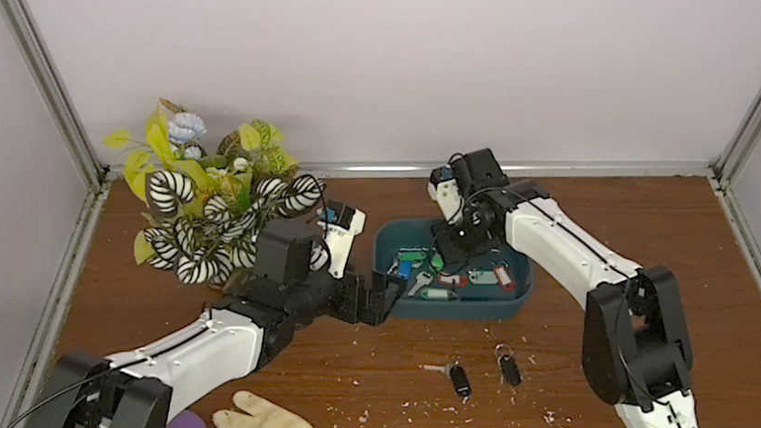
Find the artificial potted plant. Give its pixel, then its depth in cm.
(216, 209), 87.4 cm
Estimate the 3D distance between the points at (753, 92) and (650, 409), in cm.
72.4
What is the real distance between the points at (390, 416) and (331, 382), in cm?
10.1
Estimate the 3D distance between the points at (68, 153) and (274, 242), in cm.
67.4
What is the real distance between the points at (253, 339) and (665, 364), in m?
0.416
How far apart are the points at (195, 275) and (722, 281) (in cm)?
84.6
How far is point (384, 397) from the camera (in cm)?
95.5
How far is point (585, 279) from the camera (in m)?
0.697
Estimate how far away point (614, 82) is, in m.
1.105
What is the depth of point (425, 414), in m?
0.937
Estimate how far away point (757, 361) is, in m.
0.994
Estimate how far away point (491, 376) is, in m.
0.973
